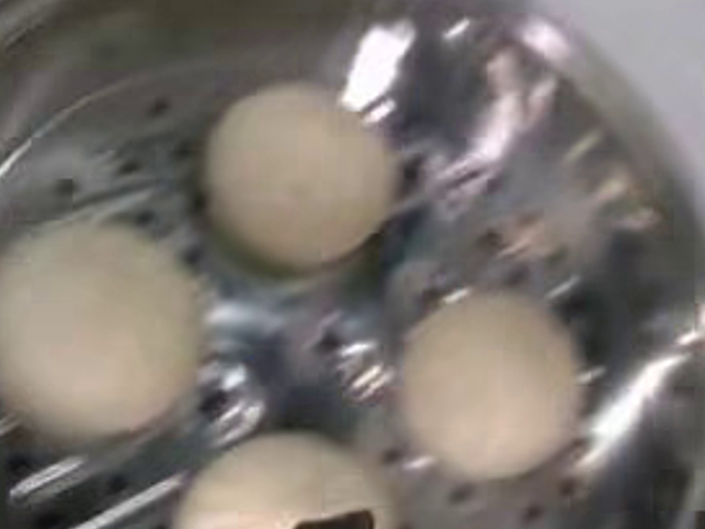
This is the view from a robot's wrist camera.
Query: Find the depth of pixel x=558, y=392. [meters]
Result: It's about 0.319 m away.
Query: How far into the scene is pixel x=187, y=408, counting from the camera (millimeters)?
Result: Close to 336 mm.
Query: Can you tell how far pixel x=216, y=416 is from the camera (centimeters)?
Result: Roughly 33.6 cm.
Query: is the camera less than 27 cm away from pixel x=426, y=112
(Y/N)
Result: N
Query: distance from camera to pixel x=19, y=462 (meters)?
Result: Pixel x=19, y=462 sits about 0.315 m away.
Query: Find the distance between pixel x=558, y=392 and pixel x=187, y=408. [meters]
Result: Straight line: 0.142 m.
